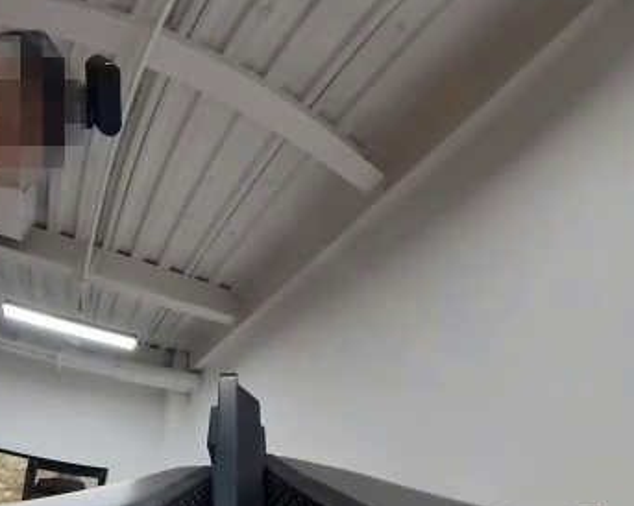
Prompt: From this vantage point, how far off is the spot at (392, 325)? A rough figure will do.
Response: Close to 5 ft.

Prompt: Determine the distance from the spot at (392, 325) to the spot at (61, 403). A rough figure will do.
Response: I'd say 12 ft.

Prompt: The spot at (61, 403) vs the spot at (387, 91), which is nearer the lens?
Response: It looks like the spot at (387, 91) is nearer.

Prompt: For this image, determine the depth of the spot at (128, 176). A rough figure will do.
Response: Depth: 5 ft.

Prompt: how far away is the spot at (231, 180) from the camera in this shot
A rough figure will do.
Response: The camera is 6 ft from the spot at (231, 180).

Prompt: What distance separates the spot at (122, 187) from the camera? A rough figure will do.
Response: It's about 5 ft away.

Prompt: How far away from the viewer does the spot at (433, 364) sit? A rough figure will do.
Response: That's 4 ft.

